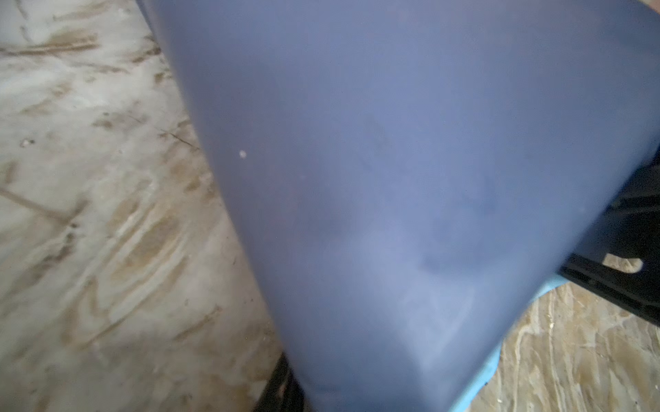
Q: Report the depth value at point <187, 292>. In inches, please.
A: It's roughly 3.7 in from the lens.
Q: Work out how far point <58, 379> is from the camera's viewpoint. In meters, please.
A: 0.076 m from the camera.
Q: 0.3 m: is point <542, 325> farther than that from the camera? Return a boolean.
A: False
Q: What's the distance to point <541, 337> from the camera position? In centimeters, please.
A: Roughly 13.9 cm.
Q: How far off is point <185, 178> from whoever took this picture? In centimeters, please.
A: It's about 10.5 cm away.
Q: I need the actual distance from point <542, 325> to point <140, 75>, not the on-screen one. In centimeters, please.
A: approx 25.9 cm
